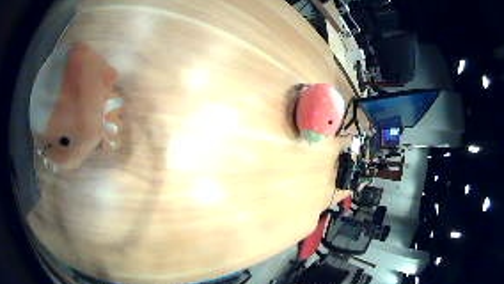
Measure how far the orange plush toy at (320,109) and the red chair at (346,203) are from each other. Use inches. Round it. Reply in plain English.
The distance from the orange plush toy at (320,109) to the red chair at (346,203) is 83 in.
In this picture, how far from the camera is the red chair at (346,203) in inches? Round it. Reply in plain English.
The range from the camera to the red chair at (346,203) is 61 in.
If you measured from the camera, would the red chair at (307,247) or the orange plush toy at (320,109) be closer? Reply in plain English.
Looking at the red chair at (307,247) and the orange plush toy at (320,109), what sits nearer the lens is the orange plush toy.
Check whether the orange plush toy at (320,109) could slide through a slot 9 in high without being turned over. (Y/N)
Y
